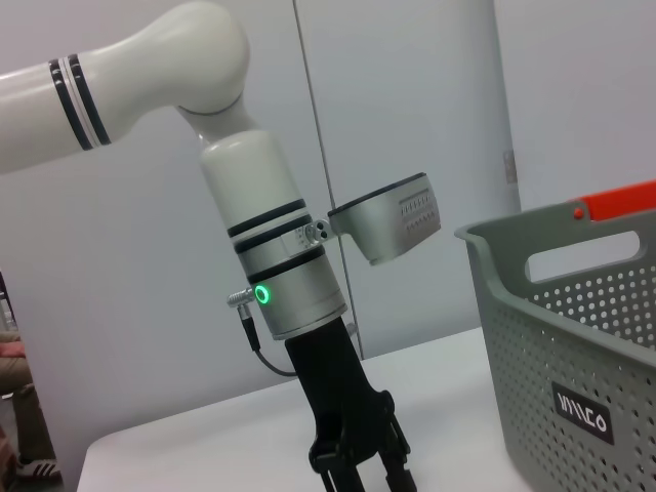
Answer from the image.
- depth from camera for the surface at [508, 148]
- 87.6 cm
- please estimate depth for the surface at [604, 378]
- 33.2 cm
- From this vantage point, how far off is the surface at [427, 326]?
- 90.1 cm
